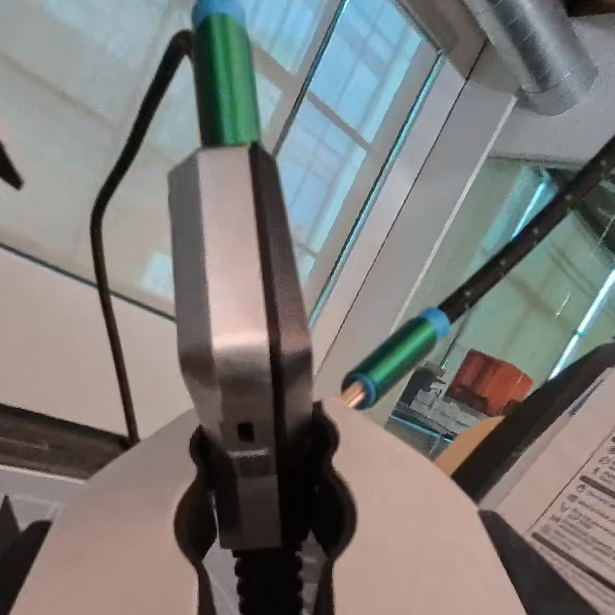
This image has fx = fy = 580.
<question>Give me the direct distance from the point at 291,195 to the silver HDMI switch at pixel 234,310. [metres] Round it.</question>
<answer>Looks like 3.5 m.</answer>
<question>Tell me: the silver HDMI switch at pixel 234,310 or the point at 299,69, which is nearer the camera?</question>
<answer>The silver HDMI switch at pixel 234,310, I think.</answer>
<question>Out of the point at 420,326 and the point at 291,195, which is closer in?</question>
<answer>Closer: the point at 420,326</answer>
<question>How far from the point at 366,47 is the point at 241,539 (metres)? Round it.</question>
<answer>Around 3.8 m.</answer>
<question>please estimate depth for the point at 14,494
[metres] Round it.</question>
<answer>I'd estimate 0.5 m.</answer>
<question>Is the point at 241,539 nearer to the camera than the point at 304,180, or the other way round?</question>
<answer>Pretty sure it's the point at 241,539.</answer>
